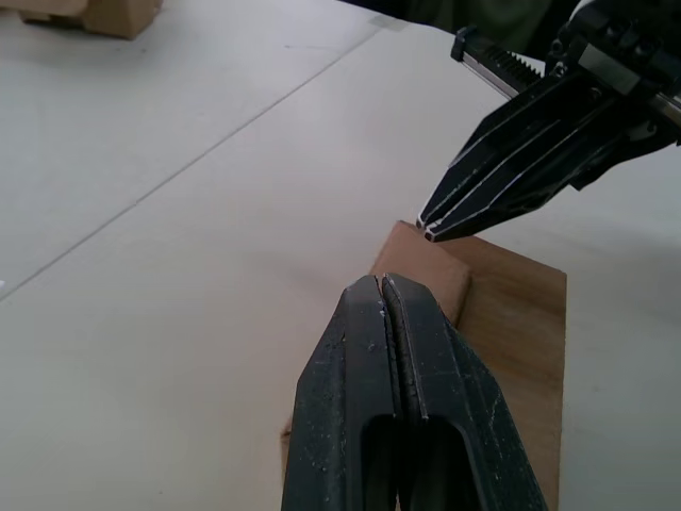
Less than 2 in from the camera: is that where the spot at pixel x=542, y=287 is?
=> no
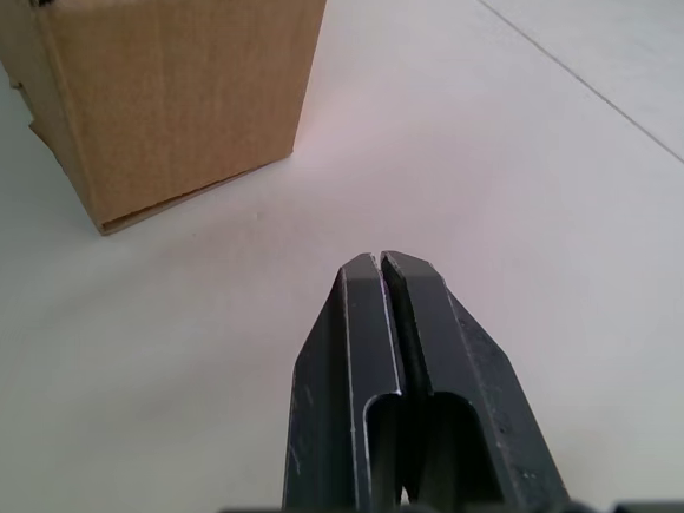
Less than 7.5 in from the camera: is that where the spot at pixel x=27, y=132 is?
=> yes
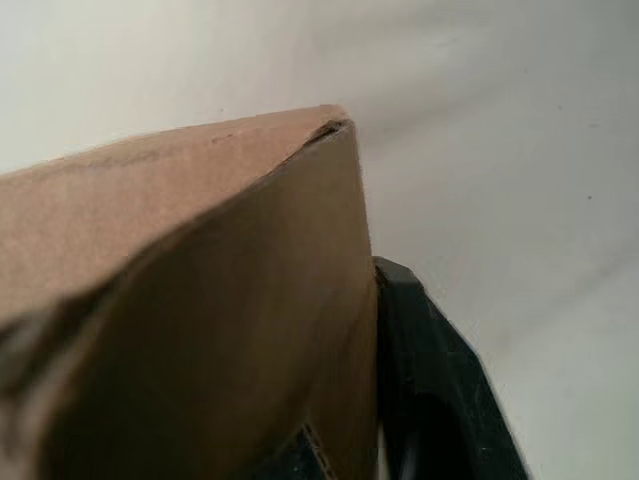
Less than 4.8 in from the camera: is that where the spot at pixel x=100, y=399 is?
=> yes
